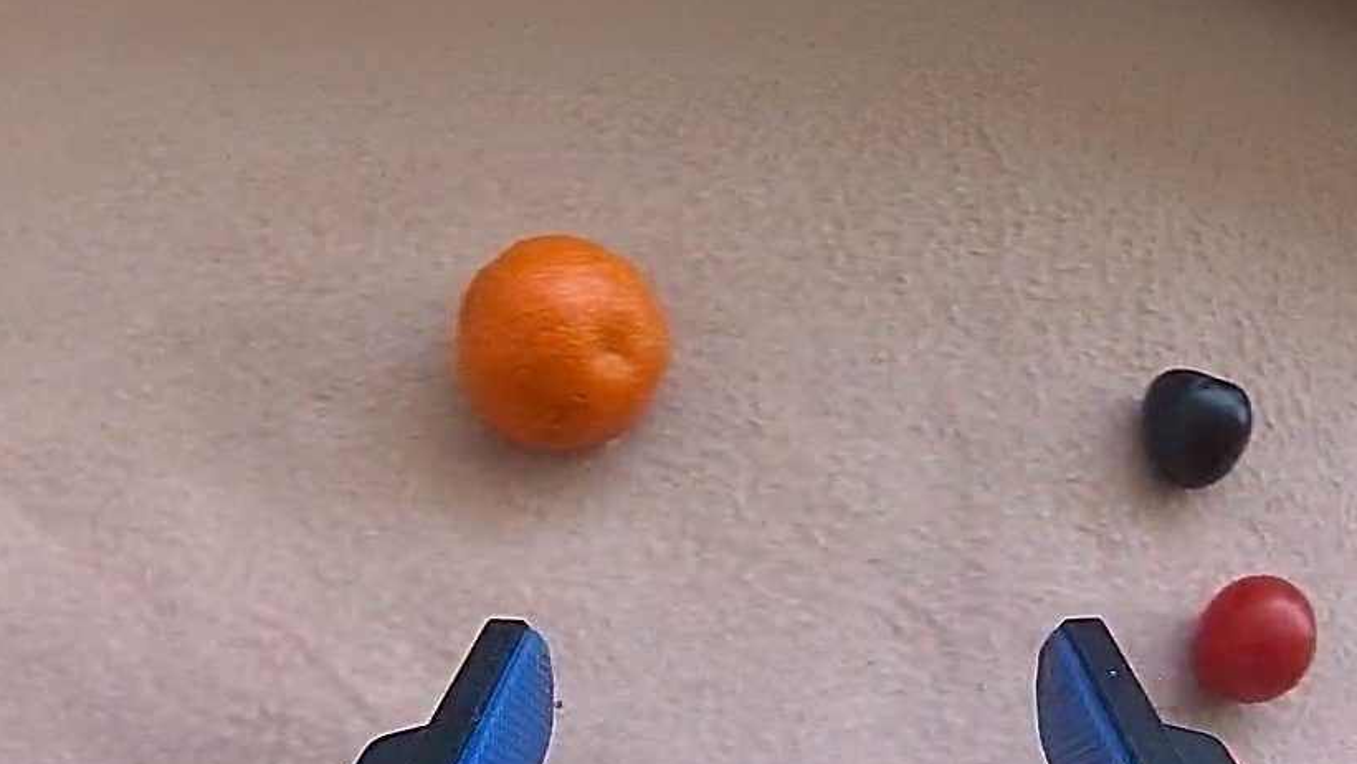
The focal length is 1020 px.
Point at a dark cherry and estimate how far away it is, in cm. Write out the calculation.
Pixel: (1195, 422)
Edge pixels: (1173, 485), (1210, 375)
Size in pixels = √((1210 − 1173)² + (485 − 375)²) = 116 px
Physical size ≈ 2.4 cm
Depth = focal length × physical size ÷ size in pixels = 1020 × 2.4 ÷ 116 = 21.1 cm
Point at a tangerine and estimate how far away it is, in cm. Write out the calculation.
Pixel: (562, 333)
Edge pixels: (455, 342), (670, 342)
Size in pixels = 670 − 455 = 215 px
Physical size ≈ 3.6 cm
Depth = focal length × physical size ÷ size in pixels = 1020 × 3.6 ÷ 215 = 17.1 cm
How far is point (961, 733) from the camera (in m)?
0.172
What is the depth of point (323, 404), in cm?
17.1
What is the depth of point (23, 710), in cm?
13.2
